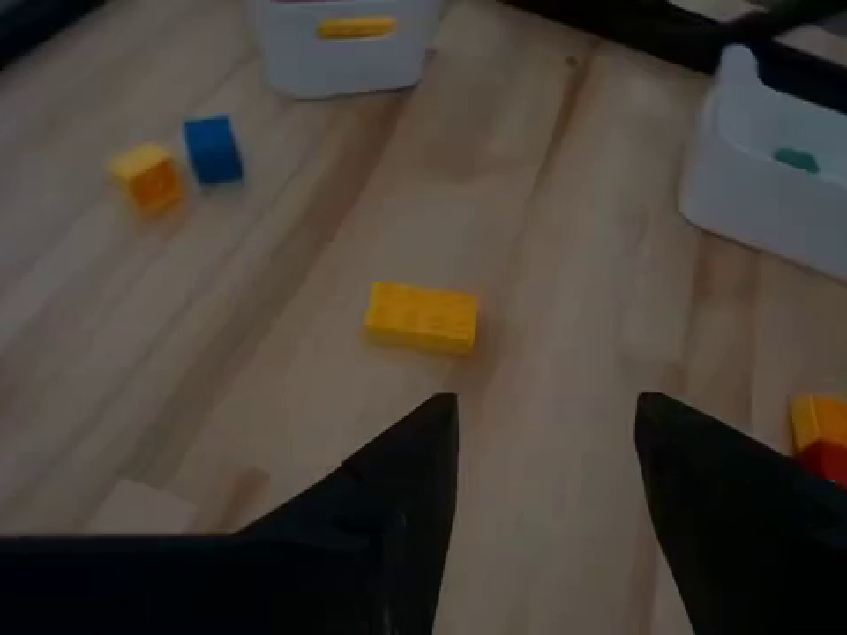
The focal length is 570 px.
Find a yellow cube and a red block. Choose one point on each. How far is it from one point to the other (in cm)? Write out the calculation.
Yellow cube: at (422, 318), depth ≈ 33.6 cm
Red block: at (826, 457), depth ≈ 32.2 cm
Difference across the image ≈ 24.4 cm
Depth difference = 33.6 − 32.2 = 1.4 cm
Total distance = √(difference across the image² + depth difference²) = √(24.4² + 1.4²) = 24.4 cm
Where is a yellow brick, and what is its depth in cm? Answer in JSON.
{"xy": [823, 415], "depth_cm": 34.6}
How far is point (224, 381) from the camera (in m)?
0.315
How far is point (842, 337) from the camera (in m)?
0.416
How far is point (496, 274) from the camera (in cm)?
38.9
